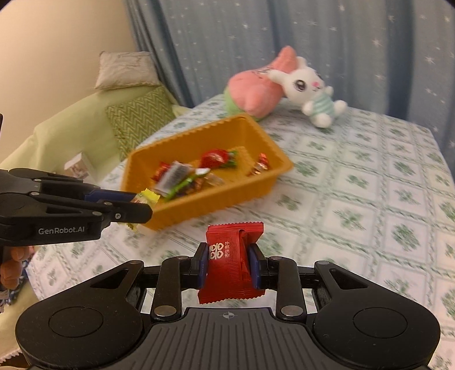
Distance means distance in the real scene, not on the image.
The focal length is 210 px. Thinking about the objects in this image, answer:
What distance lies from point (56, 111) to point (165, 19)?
0.951m

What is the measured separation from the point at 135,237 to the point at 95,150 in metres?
1.145

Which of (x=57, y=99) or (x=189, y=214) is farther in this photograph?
(x=57, y=99)

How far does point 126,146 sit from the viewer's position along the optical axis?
4.067ft

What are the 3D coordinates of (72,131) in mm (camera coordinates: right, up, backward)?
(-951, 340, -1051)

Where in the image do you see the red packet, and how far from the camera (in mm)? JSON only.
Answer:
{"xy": [231, 263], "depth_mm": 121}

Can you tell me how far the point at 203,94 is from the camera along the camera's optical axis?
1.300m

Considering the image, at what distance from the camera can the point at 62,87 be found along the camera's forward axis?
107.6 cm

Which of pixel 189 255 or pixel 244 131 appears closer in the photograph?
pixel 189 255

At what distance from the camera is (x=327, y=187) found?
0.338 meters

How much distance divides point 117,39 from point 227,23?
3.411ft

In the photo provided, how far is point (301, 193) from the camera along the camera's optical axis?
340mm

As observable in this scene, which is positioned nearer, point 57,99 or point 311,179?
point 311,179

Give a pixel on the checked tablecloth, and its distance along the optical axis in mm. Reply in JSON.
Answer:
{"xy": [359, 204], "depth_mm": 297}

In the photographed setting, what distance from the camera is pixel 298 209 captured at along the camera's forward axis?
31.8 cm

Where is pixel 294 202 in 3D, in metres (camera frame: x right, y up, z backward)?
(0.106, -0.027, -0.331)

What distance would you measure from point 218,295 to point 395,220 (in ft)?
0.987

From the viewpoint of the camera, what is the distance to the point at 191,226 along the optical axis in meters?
0.334

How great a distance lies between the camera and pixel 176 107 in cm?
133.2
